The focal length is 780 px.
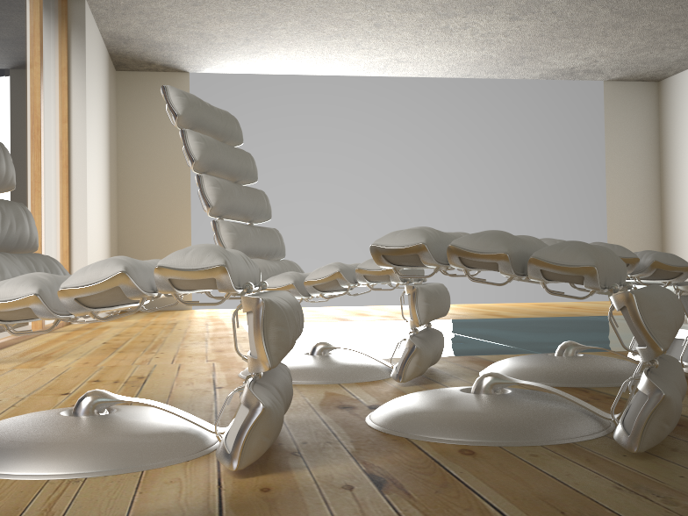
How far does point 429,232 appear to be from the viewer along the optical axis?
165 centimetres

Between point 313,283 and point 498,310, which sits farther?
point 498,310

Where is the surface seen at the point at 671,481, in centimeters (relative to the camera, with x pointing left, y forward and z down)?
(-52, 126, 35)

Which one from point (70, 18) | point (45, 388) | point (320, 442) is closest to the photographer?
point (320, 442)

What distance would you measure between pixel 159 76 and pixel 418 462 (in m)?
7.18

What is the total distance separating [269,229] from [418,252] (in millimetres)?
1334

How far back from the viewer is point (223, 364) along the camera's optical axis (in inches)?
116

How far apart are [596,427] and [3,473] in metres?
1.14

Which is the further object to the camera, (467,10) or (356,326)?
(467,10)

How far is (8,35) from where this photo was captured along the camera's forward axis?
4014 mm

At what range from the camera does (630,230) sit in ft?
28.9

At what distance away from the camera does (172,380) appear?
251 centimetres

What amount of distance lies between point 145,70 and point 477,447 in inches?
280

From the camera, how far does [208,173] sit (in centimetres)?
265

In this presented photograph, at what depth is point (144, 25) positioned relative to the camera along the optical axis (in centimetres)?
643

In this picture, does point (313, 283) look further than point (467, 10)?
No

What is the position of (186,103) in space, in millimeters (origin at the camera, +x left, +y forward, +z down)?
(519, 2541, -508)

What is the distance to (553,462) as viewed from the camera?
139cm

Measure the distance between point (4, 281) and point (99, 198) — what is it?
536cm

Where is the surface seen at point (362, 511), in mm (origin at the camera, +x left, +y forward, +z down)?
(-26, 1107, 359)

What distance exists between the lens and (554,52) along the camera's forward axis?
7592 millimetres

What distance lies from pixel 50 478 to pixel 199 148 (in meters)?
1.42

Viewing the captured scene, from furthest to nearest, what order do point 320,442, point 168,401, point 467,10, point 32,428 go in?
point 467,10 → point 168,401 → point 320,442 → point 32,428
